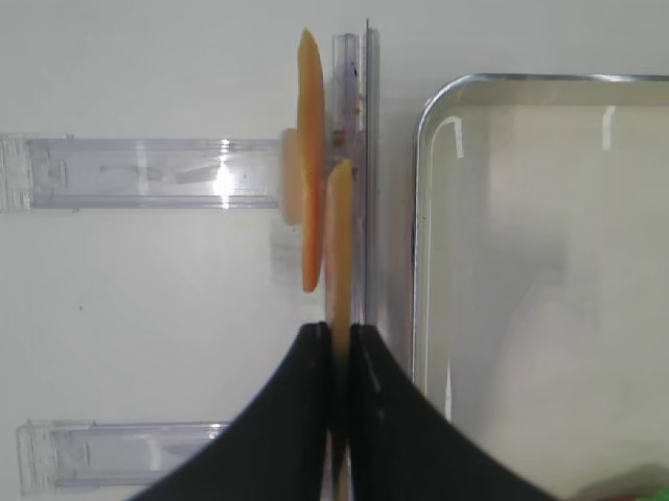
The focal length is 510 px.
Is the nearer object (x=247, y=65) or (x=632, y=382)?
(x=247, y=65)

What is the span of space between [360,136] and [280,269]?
0.08 metres

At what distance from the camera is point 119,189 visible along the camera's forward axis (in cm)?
25.5

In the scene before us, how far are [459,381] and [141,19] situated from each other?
0.789 ft

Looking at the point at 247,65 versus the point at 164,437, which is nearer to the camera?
the point at 247,65

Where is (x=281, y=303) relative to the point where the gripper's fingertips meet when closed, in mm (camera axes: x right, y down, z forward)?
(-29, 11, 143)

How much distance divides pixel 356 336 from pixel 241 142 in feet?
0.55

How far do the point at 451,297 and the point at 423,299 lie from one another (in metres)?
0.01

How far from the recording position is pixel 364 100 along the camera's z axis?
0.25 meters

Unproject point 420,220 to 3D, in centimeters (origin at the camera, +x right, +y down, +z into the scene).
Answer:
(4.2, -0.3, 25.6)

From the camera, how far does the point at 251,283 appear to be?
26.3 centimetres

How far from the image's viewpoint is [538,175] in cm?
25.8

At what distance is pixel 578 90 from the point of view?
0.24 meters

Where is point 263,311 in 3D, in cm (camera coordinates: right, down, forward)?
(-3.7, 4.4, 26.5)

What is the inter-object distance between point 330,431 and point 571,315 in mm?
203

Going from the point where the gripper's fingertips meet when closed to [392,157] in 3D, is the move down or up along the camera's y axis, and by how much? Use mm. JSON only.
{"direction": "up", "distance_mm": 63}

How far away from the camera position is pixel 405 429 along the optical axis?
7.5 cm

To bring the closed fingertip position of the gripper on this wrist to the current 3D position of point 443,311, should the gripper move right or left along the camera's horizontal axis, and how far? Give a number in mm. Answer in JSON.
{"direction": "right", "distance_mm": 55}

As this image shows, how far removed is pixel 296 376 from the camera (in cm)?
9.1

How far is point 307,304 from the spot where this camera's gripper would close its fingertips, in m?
0.14

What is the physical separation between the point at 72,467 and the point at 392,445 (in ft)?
0.88

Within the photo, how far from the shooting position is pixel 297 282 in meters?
0.26

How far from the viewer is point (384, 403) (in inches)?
3.24

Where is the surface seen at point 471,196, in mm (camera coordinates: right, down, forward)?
(69, -16, 259)
